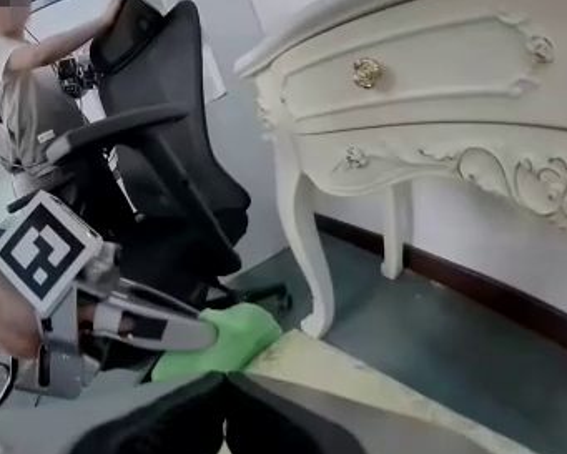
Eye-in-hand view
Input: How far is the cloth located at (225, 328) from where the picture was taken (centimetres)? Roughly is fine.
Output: 22 cm
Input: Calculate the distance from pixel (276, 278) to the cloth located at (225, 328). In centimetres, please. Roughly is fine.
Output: 90 cm
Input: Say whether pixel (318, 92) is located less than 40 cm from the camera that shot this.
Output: Yep
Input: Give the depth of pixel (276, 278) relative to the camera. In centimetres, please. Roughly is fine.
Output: 111 cm
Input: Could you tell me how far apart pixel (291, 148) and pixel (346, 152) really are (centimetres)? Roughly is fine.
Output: 15 cm
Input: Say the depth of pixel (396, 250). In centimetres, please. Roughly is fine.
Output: 84 cm
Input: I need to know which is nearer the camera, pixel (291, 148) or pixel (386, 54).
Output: Pixel (386, 54)
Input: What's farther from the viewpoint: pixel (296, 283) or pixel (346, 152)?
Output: Pixel (296, 283)
